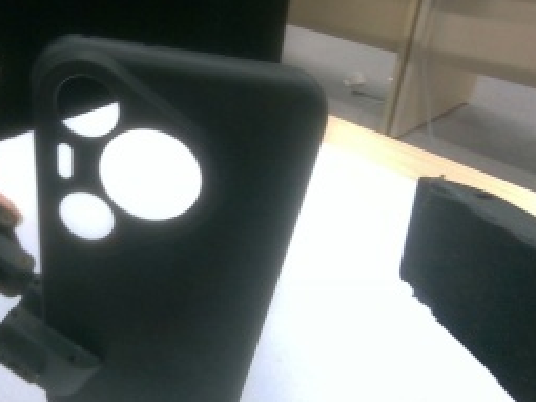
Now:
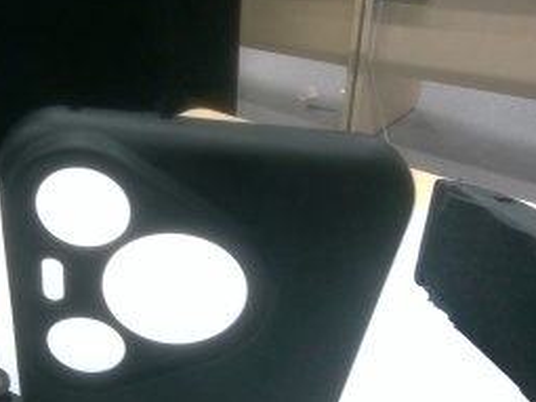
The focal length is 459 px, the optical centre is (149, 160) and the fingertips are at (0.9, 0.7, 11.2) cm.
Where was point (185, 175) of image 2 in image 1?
[160, 87]
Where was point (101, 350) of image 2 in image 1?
[98, 221]
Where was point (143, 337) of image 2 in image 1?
[128, 212]
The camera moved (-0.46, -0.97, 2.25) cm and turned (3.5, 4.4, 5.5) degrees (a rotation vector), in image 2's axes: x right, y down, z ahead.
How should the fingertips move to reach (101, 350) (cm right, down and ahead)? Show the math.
Match in image 1: (98, 221)
Lens distortion: small
Without the rotation = (98, 221) rotated by (-3.5, -4.4, -5.5) degrees = (69, 257)
Disparity in y = 257 - 350 = -93 px
Pixels from centre = 257 - 160 = 97 px
Depth = (focal length × move down - pixels from centre × move ahead) / disparity = (459 × (-0.97) - 97 × 2.25) / (-93) = (-445.23 - 218.25) / (-93) = -663.48 / (-93) = 7.1 cm
Right of the camera = (x - centre x) × depth / focal length = (101 - 149) × 7.1 / 459 = -0.7 cm
Down from the camera = (y - centre y) × depth / focal length = (350 - 160) × 7.1 / 459 = 2.9 cm
From the fingertips = (right, down, depth) - fingertips = (-0.7, 2.9, 7.1) - (0.9, 0.7, 11.2) = (-1.6, 2.2, -4.1) cm
Between the fingers? maybe
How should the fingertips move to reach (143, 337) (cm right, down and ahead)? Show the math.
Match in image 1: (128, 212)
Lens distortion: small
Without the rotation = (128, 212) rotated by (-3.5, -4.4, -5.5) degrees = (99, 245)
Disparity in y = 245 - 337 = -92 px
Pixels from centre = 245 - 160 = 85 px
Depth = (focal length × move down - pixels from centre × move ahead) / disparity = (459 × (-0.97) - 85 × 2.25) / (-92) = (-445.23 - 191.25) / (-92) = -636.48 / (-92) = 6.9 cm
Right of the camera = (x - centre x) × depth / focal length = (143 - 149) × 6.9 / 459 = -0.1 cm
Down from the camera = (y - centre y) × depth / focal length = (337 - 160) × 6.9 / 459 = 2.7 cm
From the fingertips = (right, down, depth) - fingertips = (-0.1, 2.7, 6.9) - (0.9, 0.7, 11.2) = (-1.0, 2.0, -4.3) cm
Between the fingers? maybe
